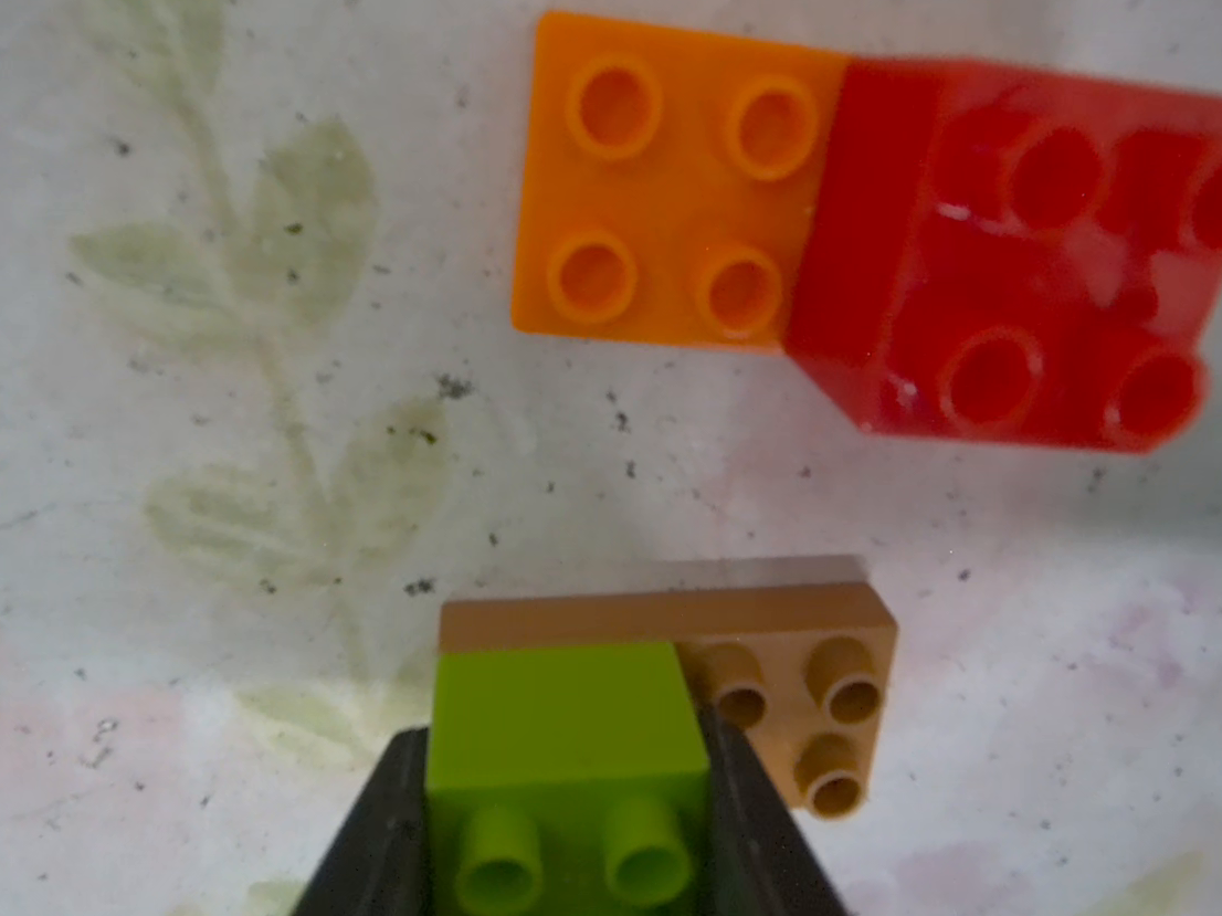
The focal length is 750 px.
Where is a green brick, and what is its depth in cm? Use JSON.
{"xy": [567, 781], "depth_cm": 8.1}
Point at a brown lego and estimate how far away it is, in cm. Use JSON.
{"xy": [788, 653], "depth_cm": 10.0}
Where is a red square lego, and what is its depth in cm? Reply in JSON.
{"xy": [1038, 216], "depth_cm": 5.9}
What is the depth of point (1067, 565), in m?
0.109
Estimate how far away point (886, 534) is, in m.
0.105
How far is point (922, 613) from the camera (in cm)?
11.0
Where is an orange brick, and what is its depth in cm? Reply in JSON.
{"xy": [677, 133], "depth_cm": 7.3}
